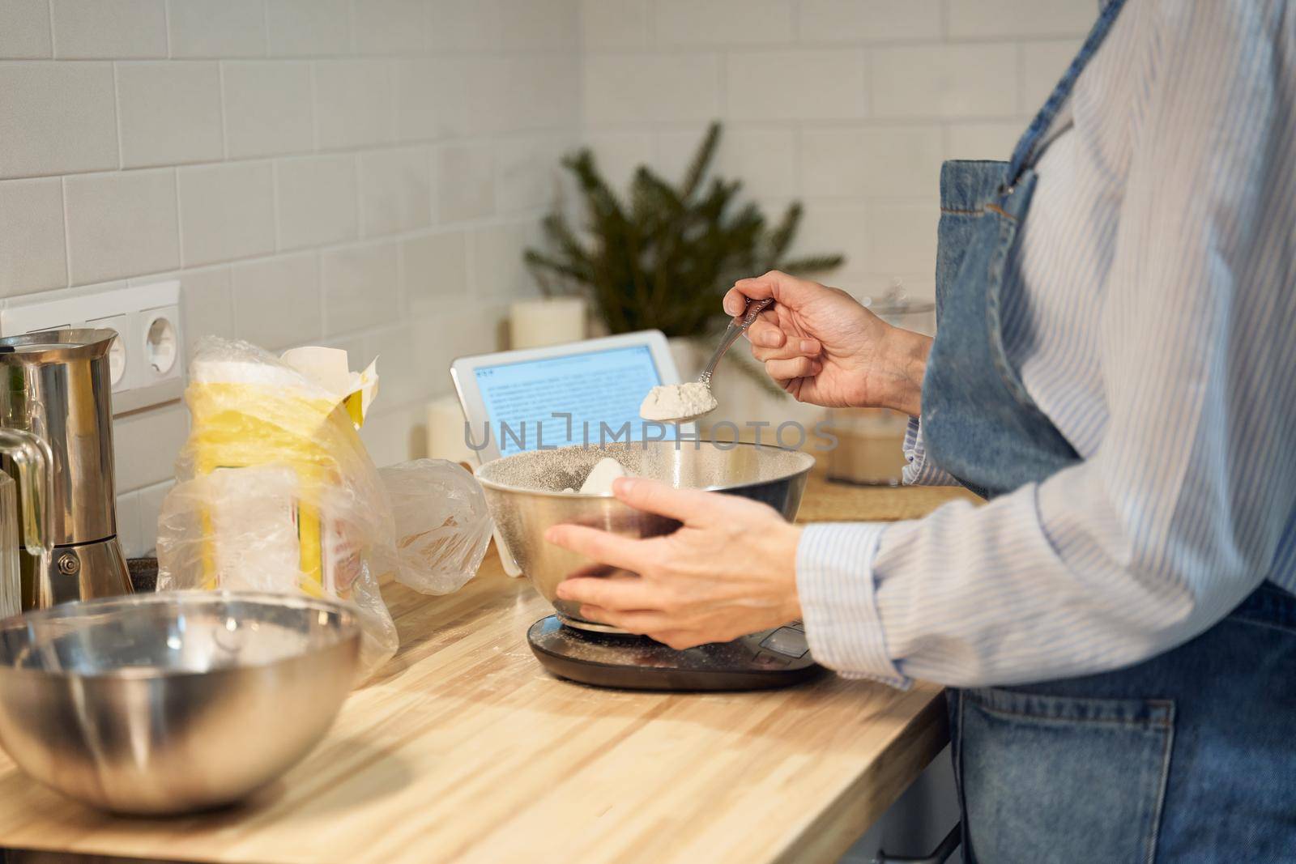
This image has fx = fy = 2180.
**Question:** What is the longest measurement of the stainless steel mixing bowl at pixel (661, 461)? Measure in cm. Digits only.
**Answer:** 22

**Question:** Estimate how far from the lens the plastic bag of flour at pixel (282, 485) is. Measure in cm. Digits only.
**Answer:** 144

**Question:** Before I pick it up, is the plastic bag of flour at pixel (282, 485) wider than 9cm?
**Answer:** Yes.

